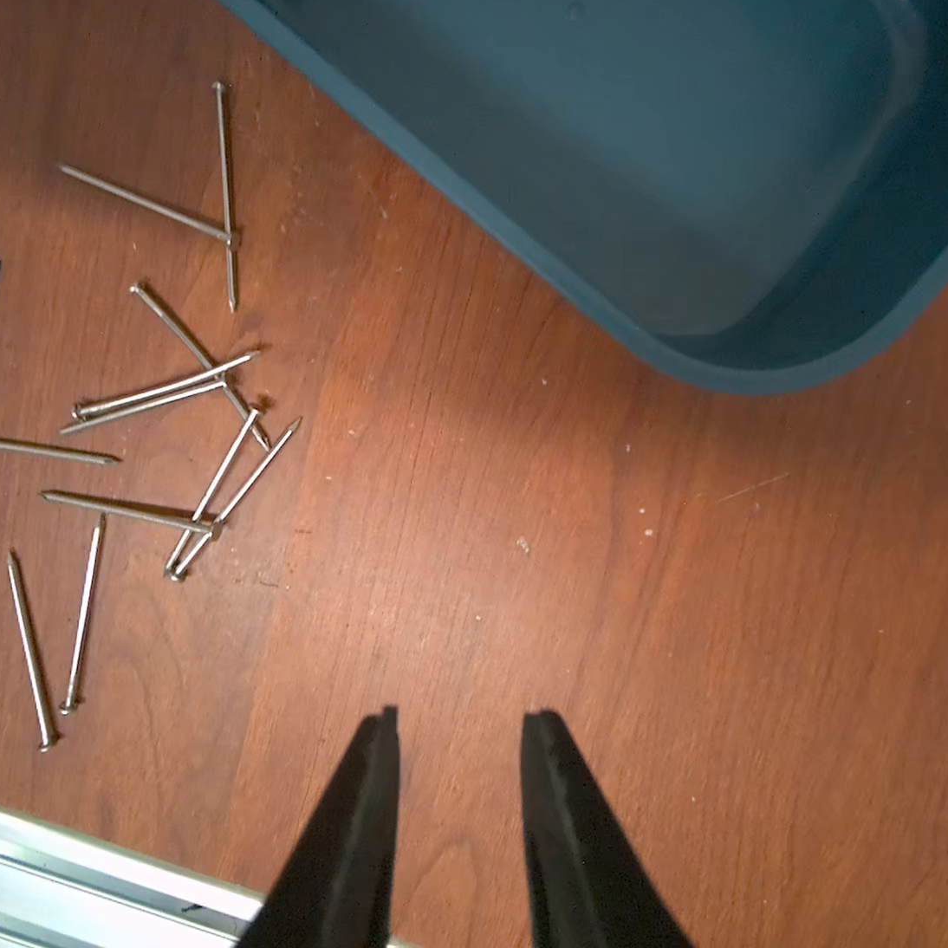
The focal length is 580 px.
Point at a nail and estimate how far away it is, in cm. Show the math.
Position in the image: (91, 574)
Opposite edges: (67, 714), (104, 514)
Size in the image = √((104 − 67)² + (714 − 514)²) = 203 px
True size ≈ 7.4 cm
Depth = focal length × true size / size in the image = 580 × 7.4 / 203 = 21.1 cm
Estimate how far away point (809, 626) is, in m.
0.214
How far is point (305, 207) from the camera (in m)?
0.210
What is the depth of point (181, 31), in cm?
20.7
